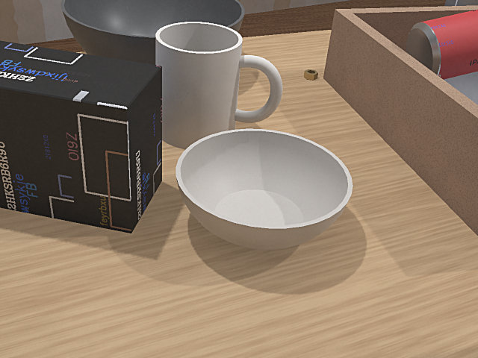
- camera range to the bowl seen at <263, 187>: 42cm
- the mug seen at <206, 81> depth: 44cm
- the spot at <181, 109> camera depth: 45cm
- the spot at <182, 117> z-depth: 46cm
